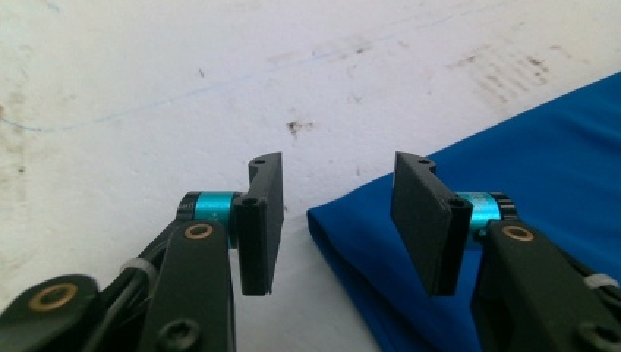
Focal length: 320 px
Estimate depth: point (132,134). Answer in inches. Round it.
6 inches or so.
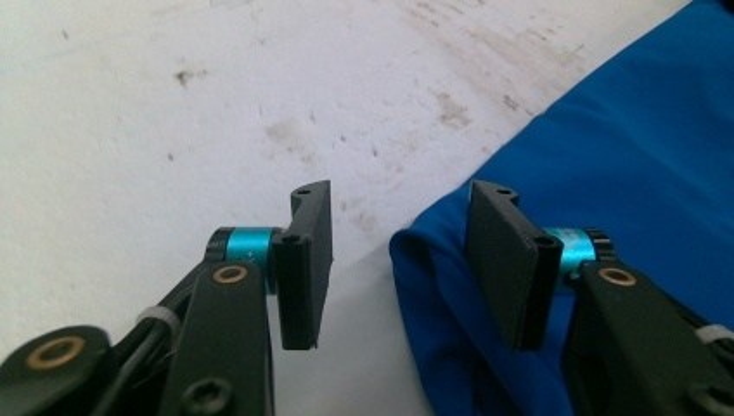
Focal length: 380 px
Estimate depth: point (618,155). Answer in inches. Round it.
6 inches or so.
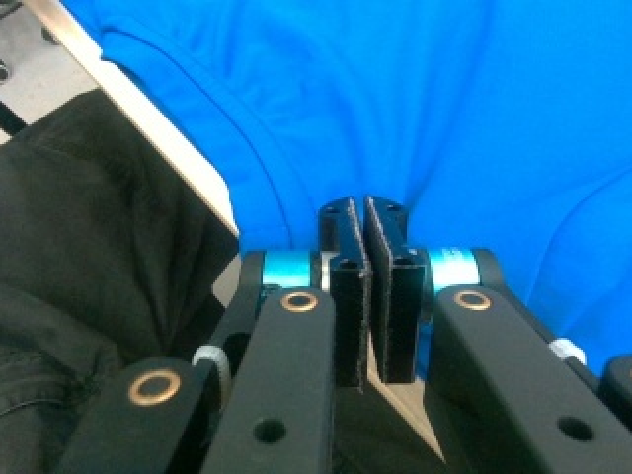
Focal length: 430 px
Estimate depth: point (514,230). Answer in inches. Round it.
6 inches or so.
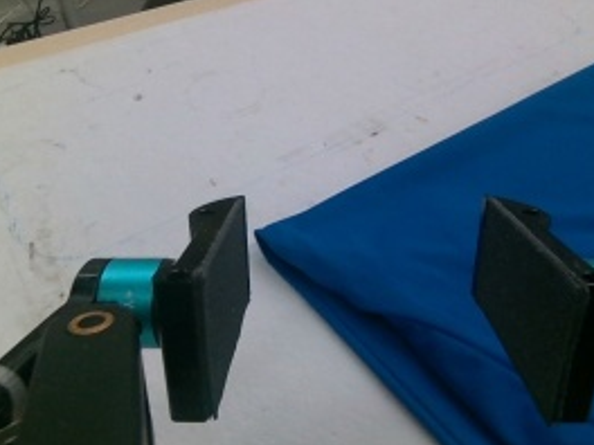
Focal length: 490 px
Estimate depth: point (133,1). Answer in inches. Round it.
84 inches or so.
